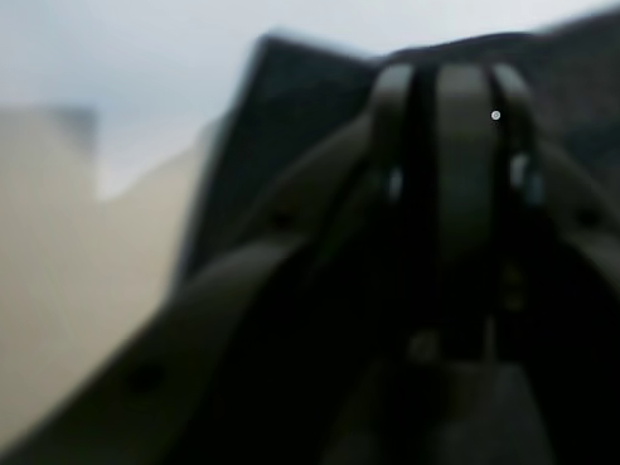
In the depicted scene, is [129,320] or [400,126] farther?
[129,320]

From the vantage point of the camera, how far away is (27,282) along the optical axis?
184mm

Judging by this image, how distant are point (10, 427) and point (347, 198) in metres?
0.135

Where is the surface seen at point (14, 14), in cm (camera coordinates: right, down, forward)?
(-6.8, -5.2, 17.3)

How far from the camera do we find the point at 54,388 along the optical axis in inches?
7.40

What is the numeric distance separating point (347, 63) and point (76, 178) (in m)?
0.071

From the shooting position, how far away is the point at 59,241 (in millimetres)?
181

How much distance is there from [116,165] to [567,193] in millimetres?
121

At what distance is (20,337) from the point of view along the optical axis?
186 mm

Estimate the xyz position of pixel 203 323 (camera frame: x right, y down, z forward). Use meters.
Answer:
(-0.010, 0.009, 0.075)

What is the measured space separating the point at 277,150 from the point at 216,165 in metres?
0.016

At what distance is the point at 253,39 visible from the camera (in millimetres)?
167

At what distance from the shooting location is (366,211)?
0.091 metres

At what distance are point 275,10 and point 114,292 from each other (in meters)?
0.079

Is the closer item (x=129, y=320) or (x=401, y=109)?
(x=401, y=109)

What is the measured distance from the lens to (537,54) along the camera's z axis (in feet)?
0.513

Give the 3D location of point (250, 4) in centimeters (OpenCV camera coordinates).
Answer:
(-1.4, -5.5, 16.5)

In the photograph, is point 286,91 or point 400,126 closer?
point 400,126

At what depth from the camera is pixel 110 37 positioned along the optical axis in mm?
171

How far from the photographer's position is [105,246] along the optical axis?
180mm
